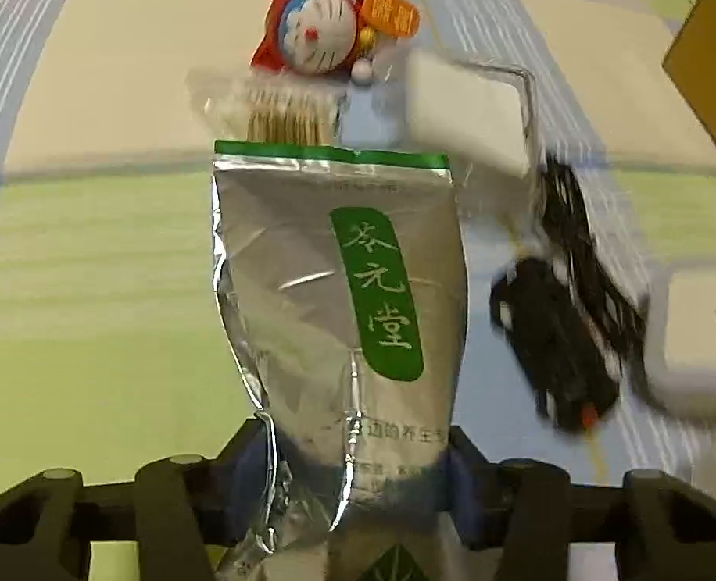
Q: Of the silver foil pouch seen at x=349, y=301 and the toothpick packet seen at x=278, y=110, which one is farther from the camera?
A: toothpick packet
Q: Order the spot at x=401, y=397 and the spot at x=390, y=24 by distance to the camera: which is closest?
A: spot at x=401, y=397
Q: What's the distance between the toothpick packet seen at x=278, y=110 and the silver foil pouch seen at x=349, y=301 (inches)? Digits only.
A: 4.4
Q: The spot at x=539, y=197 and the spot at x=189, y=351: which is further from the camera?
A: spot at x=539, y=197
